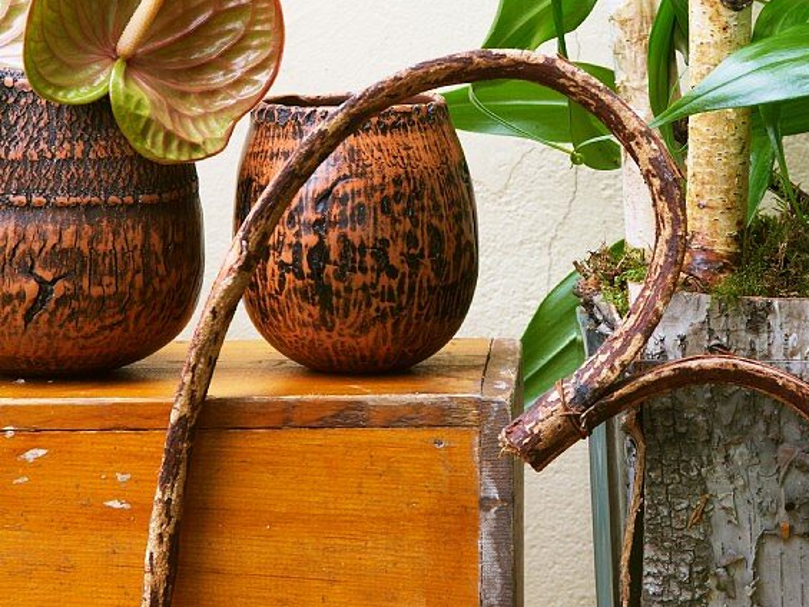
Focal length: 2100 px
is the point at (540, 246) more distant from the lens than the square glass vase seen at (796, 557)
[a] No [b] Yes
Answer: [b]
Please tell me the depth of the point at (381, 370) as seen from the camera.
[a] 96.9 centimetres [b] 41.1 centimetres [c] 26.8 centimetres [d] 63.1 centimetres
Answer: [a]
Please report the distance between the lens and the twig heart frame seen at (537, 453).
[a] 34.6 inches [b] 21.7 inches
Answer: [a]
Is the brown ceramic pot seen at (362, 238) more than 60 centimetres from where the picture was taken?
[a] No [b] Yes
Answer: [b]
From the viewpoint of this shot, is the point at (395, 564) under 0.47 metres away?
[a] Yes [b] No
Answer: [b]
